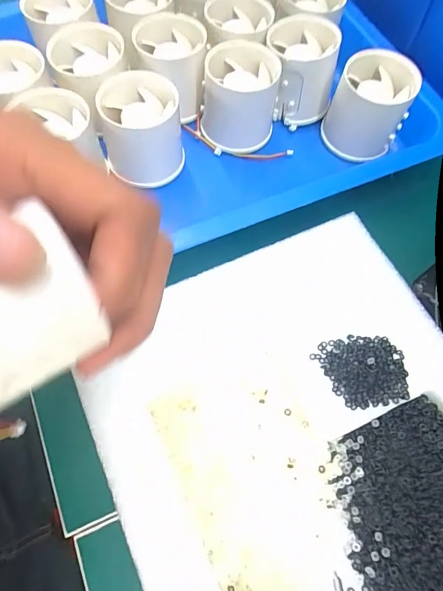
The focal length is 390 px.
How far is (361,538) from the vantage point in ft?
0.608

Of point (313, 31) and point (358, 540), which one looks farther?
point (313, 31)

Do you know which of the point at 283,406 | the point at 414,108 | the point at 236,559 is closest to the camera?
the point at 236,559

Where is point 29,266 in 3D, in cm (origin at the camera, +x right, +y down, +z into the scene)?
(-4.8, -0.7, 9.8)

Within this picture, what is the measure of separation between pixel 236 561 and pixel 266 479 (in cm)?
3.7

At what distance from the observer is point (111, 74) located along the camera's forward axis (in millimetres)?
256

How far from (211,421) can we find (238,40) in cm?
25.0

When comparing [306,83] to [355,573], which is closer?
[355,573]

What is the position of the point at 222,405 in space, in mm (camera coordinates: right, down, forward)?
(0, 57, 206)

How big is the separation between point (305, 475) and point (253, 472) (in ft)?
0.085

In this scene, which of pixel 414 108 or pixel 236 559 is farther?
pixel 414 108

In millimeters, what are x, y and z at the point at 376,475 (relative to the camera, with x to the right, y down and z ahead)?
(76, 88, 191)

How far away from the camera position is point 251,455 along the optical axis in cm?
20.0

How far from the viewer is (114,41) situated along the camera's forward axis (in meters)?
0.272

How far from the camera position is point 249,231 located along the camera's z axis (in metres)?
0.245

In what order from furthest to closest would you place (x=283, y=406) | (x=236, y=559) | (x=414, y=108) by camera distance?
(x=414, y=108) → (x=283, y=406) → (x=236, y=559)

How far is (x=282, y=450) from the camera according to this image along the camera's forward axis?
200 mm

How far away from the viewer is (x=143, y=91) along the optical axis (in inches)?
10.23

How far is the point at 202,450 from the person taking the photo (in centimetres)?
19.8

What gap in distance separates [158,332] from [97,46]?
21.4 cm

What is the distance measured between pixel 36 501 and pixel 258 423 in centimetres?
27.7

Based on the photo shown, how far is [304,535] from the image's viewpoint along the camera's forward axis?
0.602 feet

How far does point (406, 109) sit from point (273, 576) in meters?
0.291
